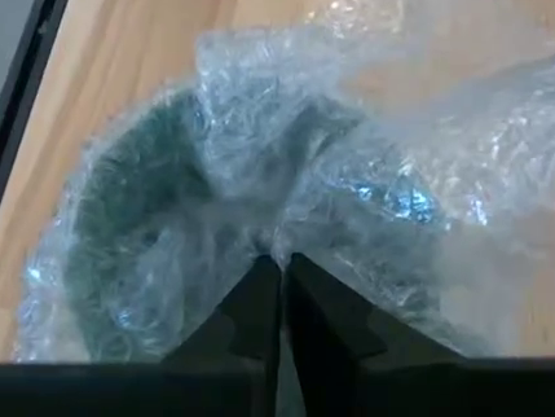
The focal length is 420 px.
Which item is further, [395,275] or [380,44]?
[380,44]

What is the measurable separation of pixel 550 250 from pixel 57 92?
0.25 metres

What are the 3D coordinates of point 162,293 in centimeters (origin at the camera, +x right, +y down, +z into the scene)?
(-3.7, 2.7, 13.1)

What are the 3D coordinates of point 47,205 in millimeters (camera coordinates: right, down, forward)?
(-110, -2, 192)

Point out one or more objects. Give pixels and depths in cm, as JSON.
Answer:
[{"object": "mug", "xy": [153, 231], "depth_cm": 13.7}]

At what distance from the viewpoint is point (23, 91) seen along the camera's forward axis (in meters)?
0.21

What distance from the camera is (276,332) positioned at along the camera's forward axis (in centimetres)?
7.4

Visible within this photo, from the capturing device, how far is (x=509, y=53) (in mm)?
229

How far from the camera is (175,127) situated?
133 millimetres

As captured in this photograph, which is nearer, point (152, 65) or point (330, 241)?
point (330, 241)

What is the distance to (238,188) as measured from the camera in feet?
0.45

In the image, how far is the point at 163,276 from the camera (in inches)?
5.22

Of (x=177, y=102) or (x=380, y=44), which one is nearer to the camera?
(x=177, y=102)

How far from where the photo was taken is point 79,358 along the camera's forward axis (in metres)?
0.12

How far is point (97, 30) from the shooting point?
0.732ft

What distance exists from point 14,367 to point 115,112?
196 millimetres

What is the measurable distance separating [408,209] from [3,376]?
0.12m

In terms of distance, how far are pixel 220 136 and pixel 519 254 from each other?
0.14m
